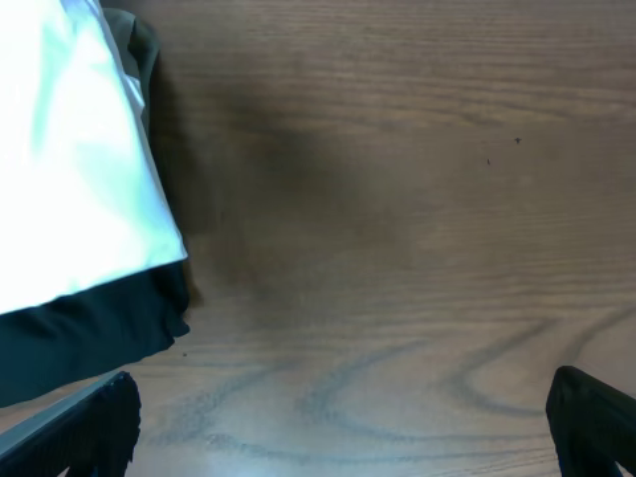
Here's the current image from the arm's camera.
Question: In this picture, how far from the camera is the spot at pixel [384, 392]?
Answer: The range from the camera to the spot at pixel [384, 392] is 12.9 inches.

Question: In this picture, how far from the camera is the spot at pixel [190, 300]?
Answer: The range from the camera to the spot at pixel [190, 300] is 13.0 inches.

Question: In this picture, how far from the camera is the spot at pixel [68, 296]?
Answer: The range from the camera to the spot at pixel [68, 296] is 9.7 inches.

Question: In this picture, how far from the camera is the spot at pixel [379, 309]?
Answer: The range from the camera to the spot at pixel [379, 309] is 13.4 inches.

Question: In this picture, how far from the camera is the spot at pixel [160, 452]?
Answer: The range from the camera to the spot at pixel [160, 452] is 12.0 inches.

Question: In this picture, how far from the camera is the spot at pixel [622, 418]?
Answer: The range from the camera to the spot at pixel [622, 418] is 2.7 inches.

